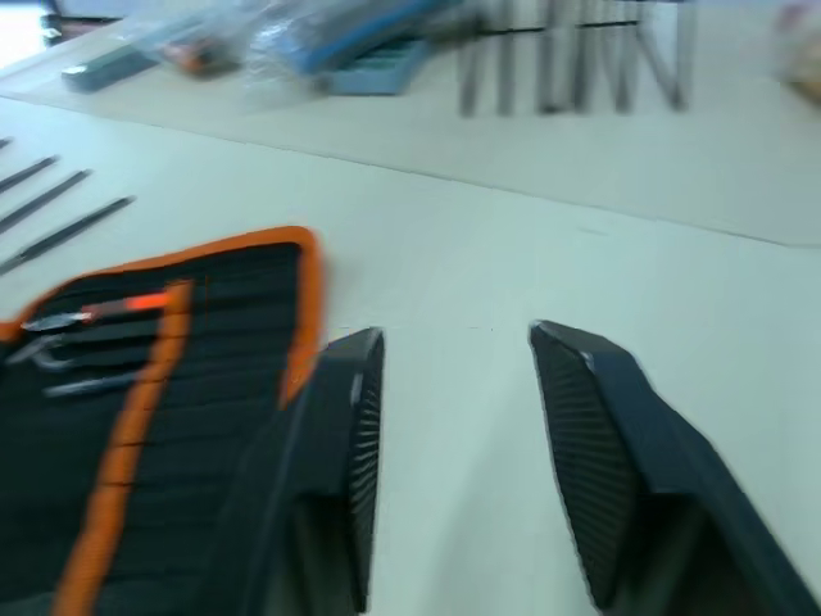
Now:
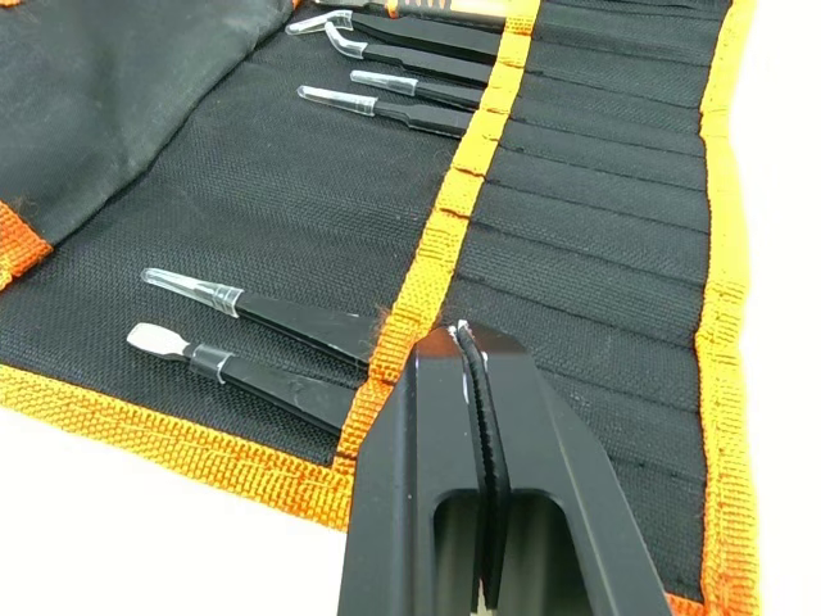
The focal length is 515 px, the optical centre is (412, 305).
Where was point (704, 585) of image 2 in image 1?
out of view
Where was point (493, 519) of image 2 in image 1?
out of view
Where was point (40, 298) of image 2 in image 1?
out of view
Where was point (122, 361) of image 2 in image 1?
out of view
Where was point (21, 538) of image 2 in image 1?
out of view
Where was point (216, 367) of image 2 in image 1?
out of view
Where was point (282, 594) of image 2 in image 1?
out of view
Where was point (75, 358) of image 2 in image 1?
out of view
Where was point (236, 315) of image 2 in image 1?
out of view
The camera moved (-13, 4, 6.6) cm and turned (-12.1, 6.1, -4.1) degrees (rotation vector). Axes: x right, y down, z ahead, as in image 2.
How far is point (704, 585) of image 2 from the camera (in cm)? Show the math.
Same point in image 1: out of view, so can't triangulate
Estimated depth: about 7.6 cm
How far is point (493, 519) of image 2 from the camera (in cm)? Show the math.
Same point in image 1: out of view, so can't triangulate
Estimated depth: about 6.1 cm
